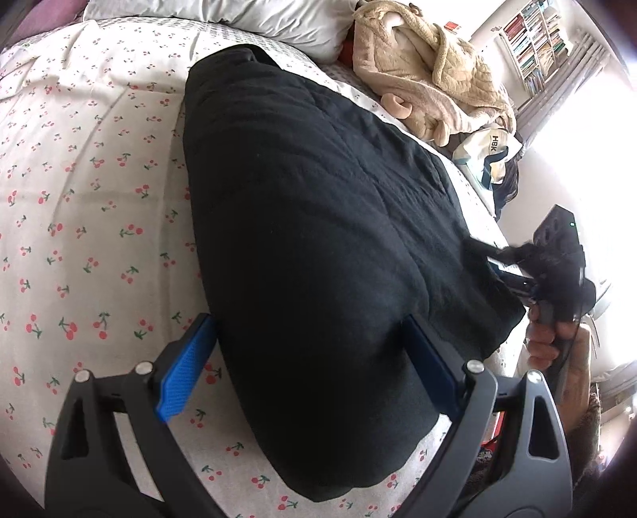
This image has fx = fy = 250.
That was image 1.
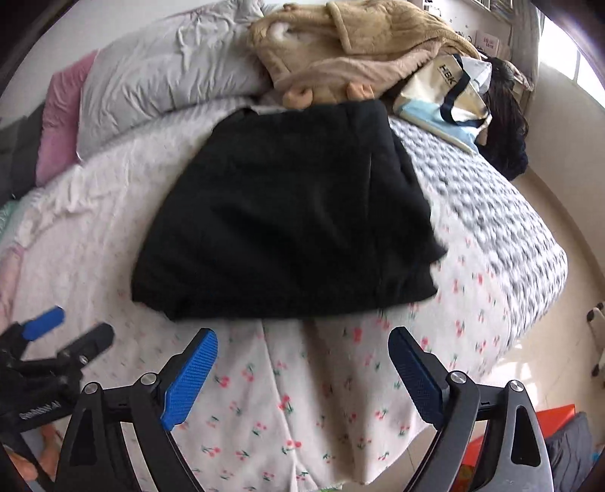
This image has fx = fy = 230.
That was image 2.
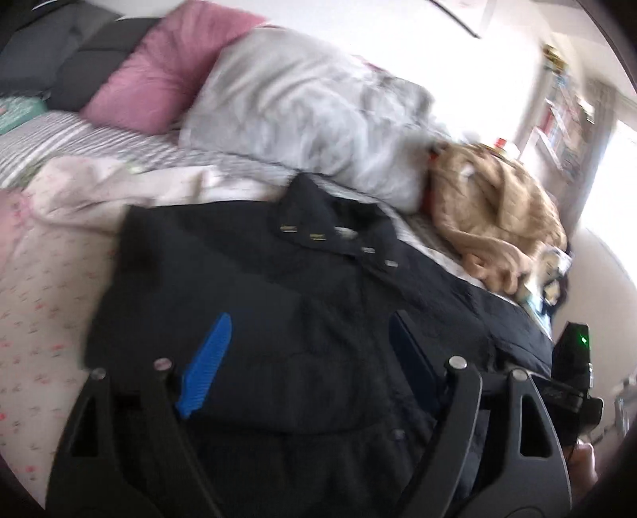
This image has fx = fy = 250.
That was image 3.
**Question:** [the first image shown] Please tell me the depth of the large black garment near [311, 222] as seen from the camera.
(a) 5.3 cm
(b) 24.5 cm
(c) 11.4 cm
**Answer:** (c)

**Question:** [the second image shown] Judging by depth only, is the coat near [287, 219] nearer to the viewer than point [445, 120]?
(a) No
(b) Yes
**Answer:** (b)

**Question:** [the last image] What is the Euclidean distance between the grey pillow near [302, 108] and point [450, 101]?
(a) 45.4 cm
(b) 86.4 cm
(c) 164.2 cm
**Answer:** (b)

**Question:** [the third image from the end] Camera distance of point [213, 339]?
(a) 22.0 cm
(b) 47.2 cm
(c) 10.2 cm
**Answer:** (c)

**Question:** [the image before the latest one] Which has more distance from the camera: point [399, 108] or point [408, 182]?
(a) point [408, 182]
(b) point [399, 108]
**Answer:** (b)

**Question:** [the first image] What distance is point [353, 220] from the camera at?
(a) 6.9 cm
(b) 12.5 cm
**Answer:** (b)

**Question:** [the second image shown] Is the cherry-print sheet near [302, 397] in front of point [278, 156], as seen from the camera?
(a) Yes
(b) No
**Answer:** (a)

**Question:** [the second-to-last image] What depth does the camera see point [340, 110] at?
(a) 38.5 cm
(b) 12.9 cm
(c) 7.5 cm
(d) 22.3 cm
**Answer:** (d)

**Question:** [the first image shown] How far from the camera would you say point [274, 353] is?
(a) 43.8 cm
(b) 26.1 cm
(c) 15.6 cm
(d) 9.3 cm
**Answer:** (d)

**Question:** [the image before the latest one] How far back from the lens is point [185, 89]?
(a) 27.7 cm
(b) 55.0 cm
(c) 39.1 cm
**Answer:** (b)

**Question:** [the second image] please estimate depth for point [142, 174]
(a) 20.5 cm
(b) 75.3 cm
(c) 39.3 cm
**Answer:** (c)

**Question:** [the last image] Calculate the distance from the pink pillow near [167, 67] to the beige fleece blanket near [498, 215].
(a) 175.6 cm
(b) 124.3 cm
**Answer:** (b)

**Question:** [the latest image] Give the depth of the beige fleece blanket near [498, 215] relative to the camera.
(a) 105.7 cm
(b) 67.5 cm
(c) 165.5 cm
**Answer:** (b)

